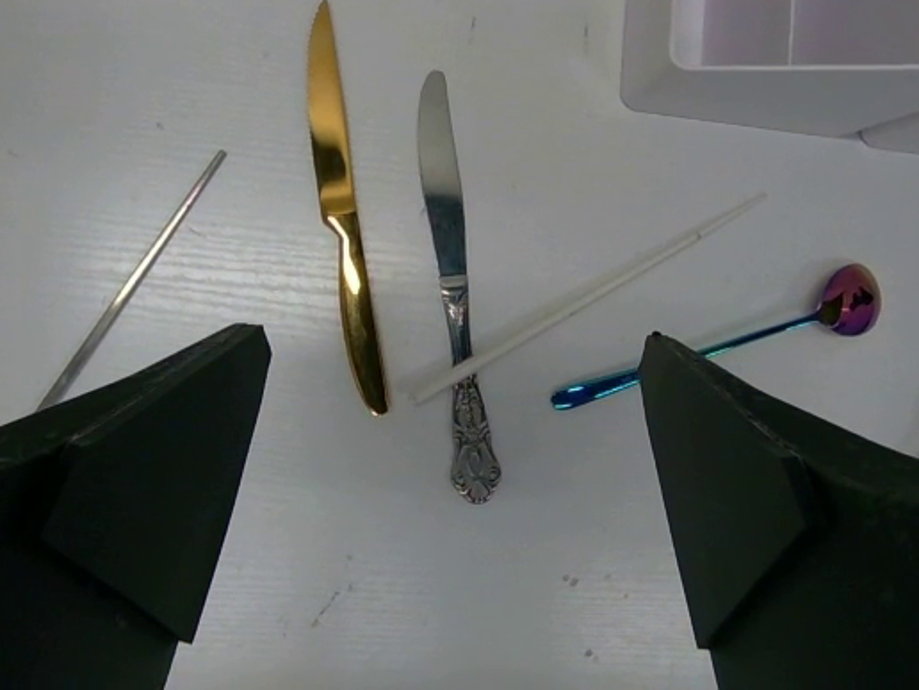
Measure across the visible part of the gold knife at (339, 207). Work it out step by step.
Physical size: about 20.1 cm
Opposite edges: (313, 27), (369, 408)
Size in pixels = sqrt((369 - 313)^2 + (408 - 27)^2) = 385 px
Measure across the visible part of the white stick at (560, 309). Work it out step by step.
Physical size: about 22.4 cm
Opposite edges: (411, 398), (753, 196)
Size in pixels = sqrt((753 - 411)^2 + (398 - 196)^2) = 397 px
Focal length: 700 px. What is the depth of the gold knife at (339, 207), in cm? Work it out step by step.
Depth = focal length * physical size / size in pixels = 700 * 20.1 / 385 = 36.5 cm
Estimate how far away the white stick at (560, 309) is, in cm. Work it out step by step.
Depth = focal length * physical size / size in pixels = 700 * 22.4 / 397 = 39.5 cm
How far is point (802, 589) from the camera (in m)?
0.076
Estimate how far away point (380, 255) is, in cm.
36.7
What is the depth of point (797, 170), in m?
0.406
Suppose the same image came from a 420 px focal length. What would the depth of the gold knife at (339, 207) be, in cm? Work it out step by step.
Depth = focal length * physical size / size in pixels = 420 * 20.1 / 385 = 21.9 cm
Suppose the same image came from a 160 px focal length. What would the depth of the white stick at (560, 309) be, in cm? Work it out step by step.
Depth = focal length * physical size / size in pixels = 160 * 22.4 / 397 = 9.0 cm
